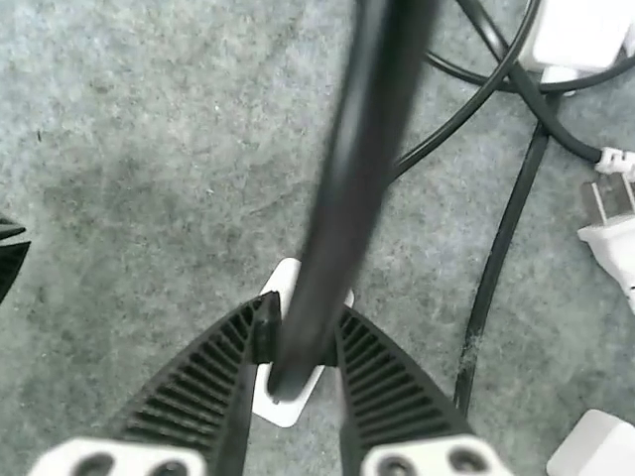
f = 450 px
Which has the larger depth value, the spot at pixel column 299, row 193 or the spot at pixel column 376, row 452?
Answer:
the spot at pixel column 299, row 193
Camera-to-spot at pixel column 613, row 32 range? No need to be exact.
Answer:
6 inches
Please determine how far apart the spot at pixel column 613, row 32 and the spot at pixel column 239, row 282 are. No need to be exact.
Answer:
6 inches
